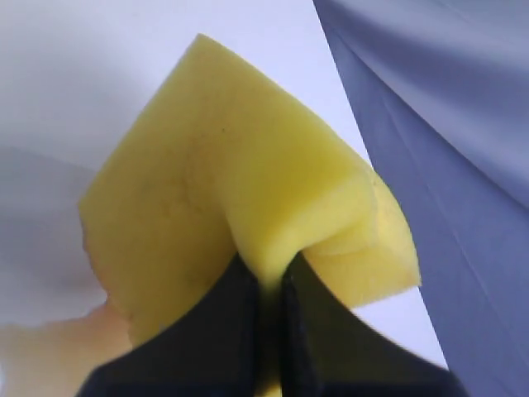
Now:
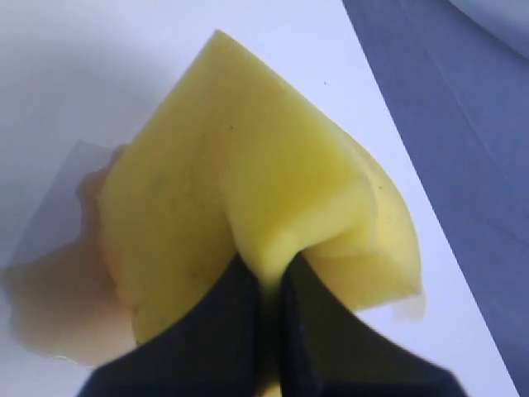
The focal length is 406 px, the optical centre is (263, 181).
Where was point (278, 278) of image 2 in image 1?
on the gripper
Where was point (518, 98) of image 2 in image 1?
[514, 242]
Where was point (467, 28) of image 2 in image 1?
[464, 171]
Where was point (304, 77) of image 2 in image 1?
hidden
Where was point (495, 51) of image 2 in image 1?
[491, 195]
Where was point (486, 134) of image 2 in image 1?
[482, 273]
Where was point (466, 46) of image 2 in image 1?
[463, 187]
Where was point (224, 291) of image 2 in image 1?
on the gripper
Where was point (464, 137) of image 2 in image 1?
[460, 274]
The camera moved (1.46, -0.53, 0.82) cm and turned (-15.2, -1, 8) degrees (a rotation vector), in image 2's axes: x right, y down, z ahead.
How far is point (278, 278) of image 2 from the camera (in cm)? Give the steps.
In image 1: it moves with the camera, so can't triangulate
Depth by eye ≈ 9.7 cm
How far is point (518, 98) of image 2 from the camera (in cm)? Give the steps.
In image 1: (514, 242)
Lens distortion: small
Without the rotation = (514, 242) rotated by (15.2, 1, -8) degrees = (524, 97)
Disparity in x = 524 − 518 = 6 px, too small to triangulate
Depth by eye ≈ 72.8 cm
